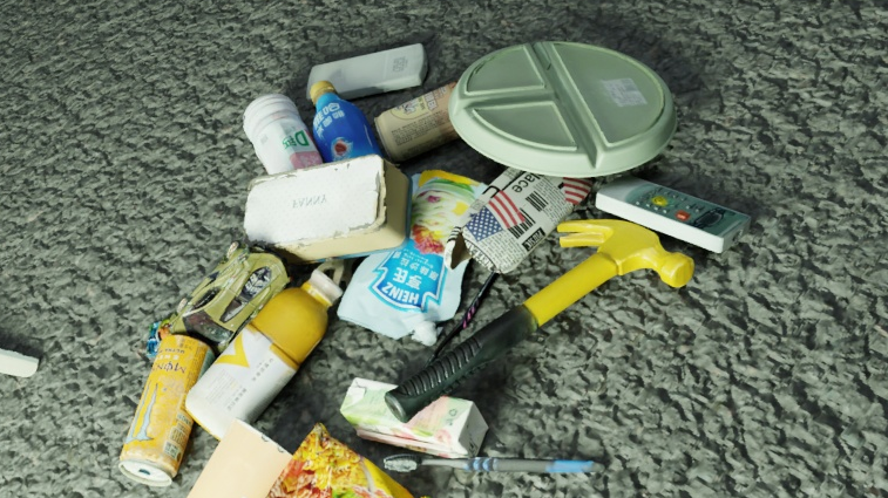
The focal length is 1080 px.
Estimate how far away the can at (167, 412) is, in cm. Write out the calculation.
Edge pixels: (193, 337), (141, 483)
Actual size parallel to the image plane ≈ 15.6 cm
Size in the image = sqrt((193 - 141)^2 + (483 - 337)^2) = 155 px
Depth = focal length * actual size / size in the image = 1080 * 15.6 / 155 = 108.7 cm
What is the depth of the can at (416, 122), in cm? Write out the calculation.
Edge pixels: (374, 119), (455, 85)
Actual size parallel to the image plane ≈ 9.6 cm
Size in the image = sqrt((455 - 374)^2 + (119 - 85)^2) = 88 px
Depth = focal length * actual size / size in the image = 1080 * 9.6 / 88 = 117.8 cm
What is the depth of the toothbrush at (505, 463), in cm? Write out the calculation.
Edge pixels: (383, 462), (602, 465)
Actual size parallel to the image plane ≈ 18.7 cm
Size in the image = sqrt((602 - 383)^2 + (465 - 462)^2) = 219 px
Depth = focal length * actual size / size in the image = 1080 * 18.7 / 219 = 92.2 cm
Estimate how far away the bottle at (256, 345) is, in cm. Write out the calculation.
Edge pixels: (331, 277), (201, 427)
Actual size parallel to the image plane ≈ 19.5 cm
Size in the image = sqrt((331 - 201)^2 + (427 - 277)^2) = 198 px
Depth = focal length * actual size / size in the image = 1080 * 19.5 / 198 = 106.4 cm
